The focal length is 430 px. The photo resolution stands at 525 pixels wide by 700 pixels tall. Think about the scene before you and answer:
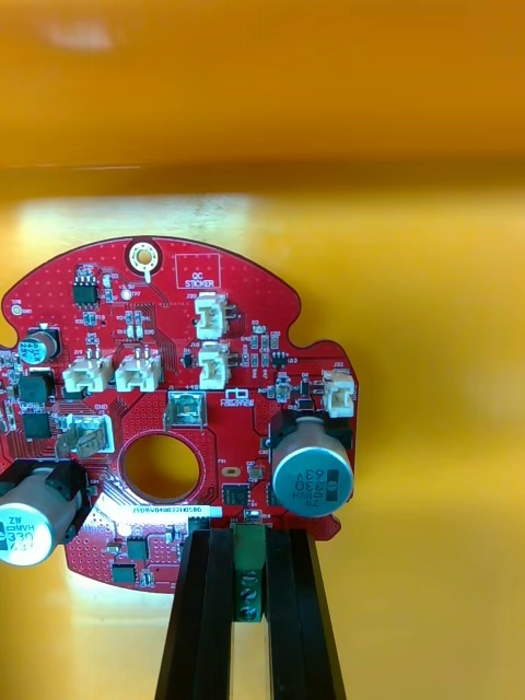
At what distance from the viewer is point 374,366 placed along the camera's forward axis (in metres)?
0.114

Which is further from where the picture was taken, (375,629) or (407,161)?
(375,629)

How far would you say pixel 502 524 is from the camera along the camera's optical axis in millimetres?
122

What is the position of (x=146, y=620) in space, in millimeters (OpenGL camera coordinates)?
(-33, -89, -134)

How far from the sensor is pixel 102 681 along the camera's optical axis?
13.9cm

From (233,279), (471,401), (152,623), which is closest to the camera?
(233,279)

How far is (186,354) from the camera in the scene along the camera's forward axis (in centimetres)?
9.7

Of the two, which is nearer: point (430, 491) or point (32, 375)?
point (32, 375)

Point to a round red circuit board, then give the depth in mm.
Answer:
[163, 405], 100 mm

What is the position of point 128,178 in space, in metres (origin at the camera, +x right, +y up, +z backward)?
(-0.030, 0.039, -0.104)

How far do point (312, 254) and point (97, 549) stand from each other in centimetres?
9.3

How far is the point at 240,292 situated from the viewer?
0.095m

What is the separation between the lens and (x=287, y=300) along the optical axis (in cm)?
9.5

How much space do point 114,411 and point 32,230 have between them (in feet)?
0.165

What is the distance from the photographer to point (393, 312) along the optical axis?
110 millimetres

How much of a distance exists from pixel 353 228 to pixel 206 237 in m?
0.037

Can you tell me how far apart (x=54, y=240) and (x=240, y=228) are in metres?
0.047

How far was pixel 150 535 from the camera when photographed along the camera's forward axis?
0.108 meters
